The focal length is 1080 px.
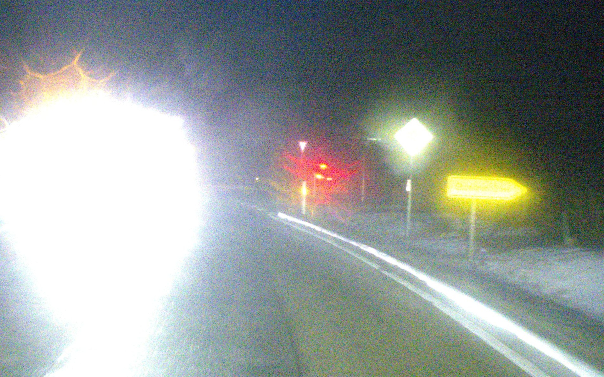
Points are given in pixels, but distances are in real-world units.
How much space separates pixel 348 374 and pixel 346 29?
1576 cm

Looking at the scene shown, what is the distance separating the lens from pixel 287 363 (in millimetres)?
8571

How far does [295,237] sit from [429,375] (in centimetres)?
1598

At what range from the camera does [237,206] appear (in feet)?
254

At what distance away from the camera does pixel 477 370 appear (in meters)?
8.29

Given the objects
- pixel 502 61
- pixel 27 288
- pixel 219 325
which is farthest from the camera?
pixel 502 61

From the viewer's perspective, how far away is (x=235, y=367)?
842cm

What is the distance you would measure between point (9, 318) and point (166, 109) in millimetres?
66340

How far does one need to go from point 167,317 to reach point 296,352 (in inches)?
93.4

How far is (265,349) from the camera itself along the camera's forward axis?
9.19 metres

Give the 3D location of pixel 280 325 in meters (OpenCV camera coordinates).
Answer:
(-0.18, 1.34, 10.25)

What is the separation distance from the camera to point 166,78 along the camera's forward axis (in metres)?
76.8

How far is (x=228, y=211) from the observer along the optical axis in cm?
7759

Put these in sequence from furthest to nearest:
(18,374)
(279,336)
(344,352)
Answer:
(279,336) > (344,352) > (18,374)

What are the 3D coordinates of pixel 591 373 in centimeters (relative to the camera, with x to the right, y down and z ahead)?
(212, 137, 786)

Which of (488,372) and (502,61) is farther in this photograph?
(502,61)

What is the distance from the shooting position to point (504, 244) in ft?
75.6

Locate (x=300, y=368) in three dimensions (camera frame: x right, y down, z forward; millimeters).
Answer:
(4, 1430, 8446)

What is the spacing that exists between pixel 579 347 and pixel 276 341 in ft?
8.51

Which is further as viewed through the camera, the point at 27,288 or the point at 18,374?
the point at 27,288

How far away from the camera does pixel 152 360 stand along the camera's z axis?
8.74 metres

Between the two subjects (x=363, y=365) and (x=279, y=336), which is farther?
(x=279, y=336)

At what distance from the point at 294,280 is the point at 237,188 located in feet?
206
